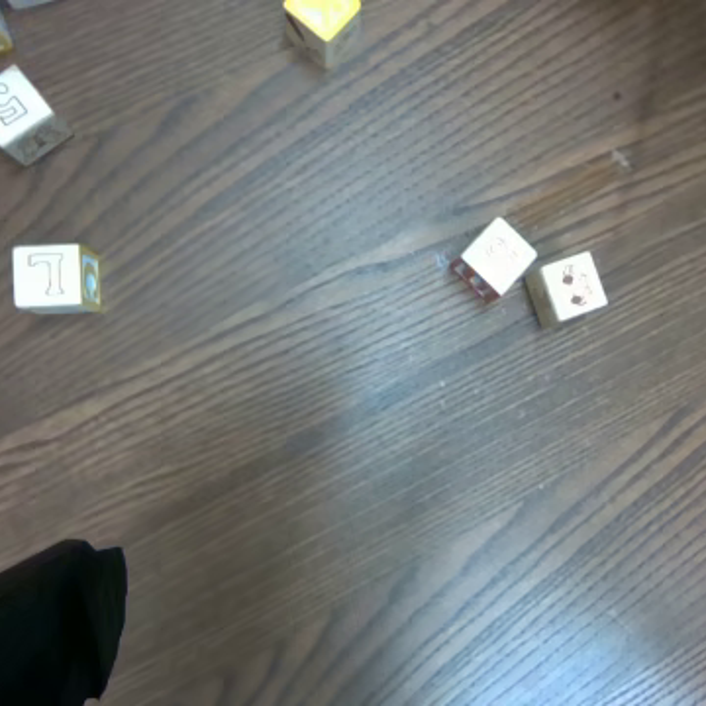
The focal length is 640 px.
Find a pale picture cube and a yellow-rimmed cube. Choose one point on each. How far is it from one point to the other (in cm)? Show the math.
Pale picture cube: at (55, 271), depth ≈ 30.1 cm
Yellow-rimmed cube: at (330, 36), depth ≈ 32.6 cm
Gap in the image plane ≈ 17.8 cm
Depth gap = 32.6 − 30.1 = 2.5 cm
Total distance = √(gap in the image plane² + depth gap²) = √(17.8² + 2.5²) = 18.0 cm
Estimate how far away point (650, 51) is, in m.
0.383
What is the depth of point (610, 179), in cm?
37.5
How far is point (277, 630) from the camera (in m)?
0.336
